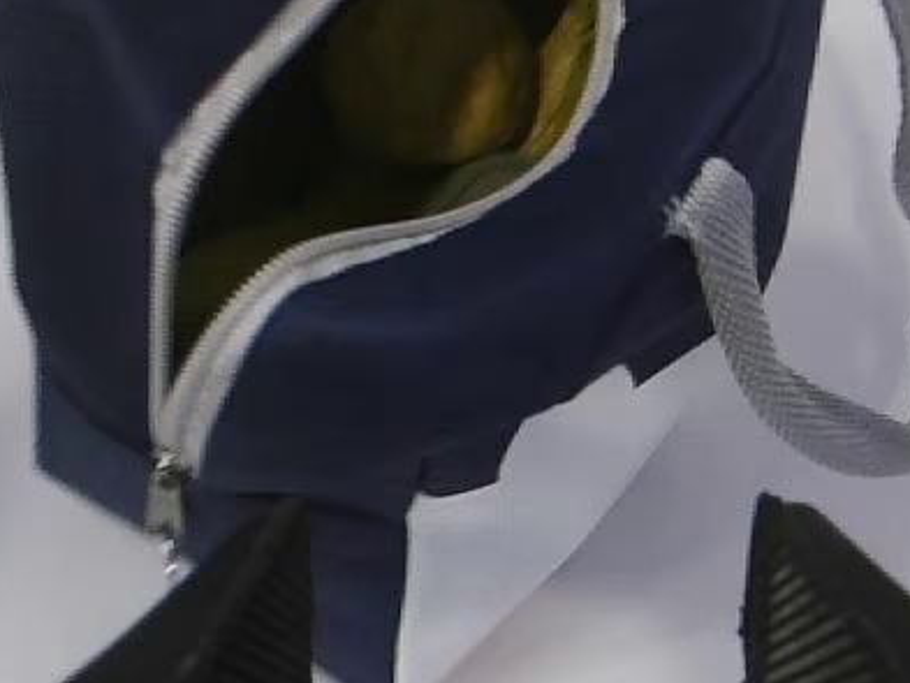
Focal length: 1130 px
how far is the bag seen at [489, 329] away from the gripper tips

approx. 80 millimetres

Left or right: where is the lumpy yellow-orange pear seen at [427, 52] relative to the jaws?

left

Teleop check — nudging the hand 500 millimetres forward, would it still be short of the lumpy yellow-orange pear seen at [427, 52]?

nope

